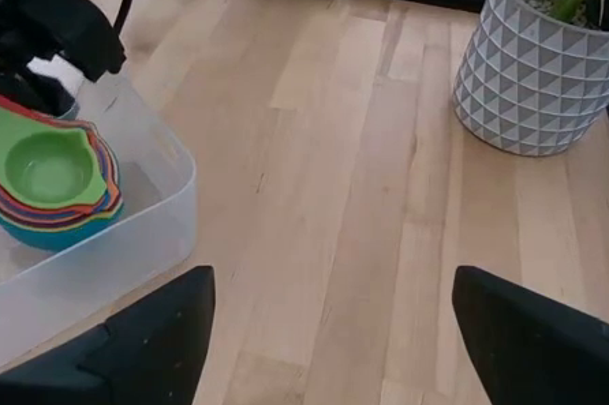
> Would lining up on the potted plant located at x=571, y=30 mean heading right? Yes or no?
yes
> The potted plant: still ahead of the fingertips after they advance 10 cm in the direction they face? Yes or no?
yes
> Does pointing the jaws straight at the potted plant require an upward or a downward shift in the gripper camera image?
up
